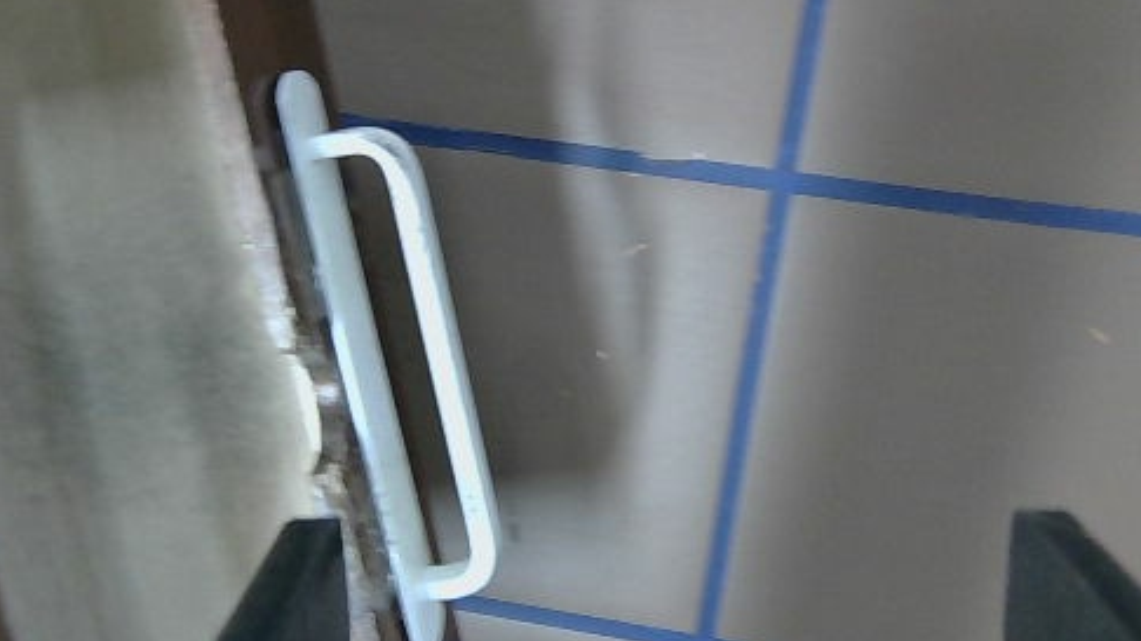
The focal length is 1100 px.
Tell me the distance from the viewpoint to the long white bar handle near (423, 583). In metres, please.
I'd say 0.365 metres.

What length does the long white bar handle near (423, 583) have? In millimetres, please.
Somewhere around 159 millimetres.

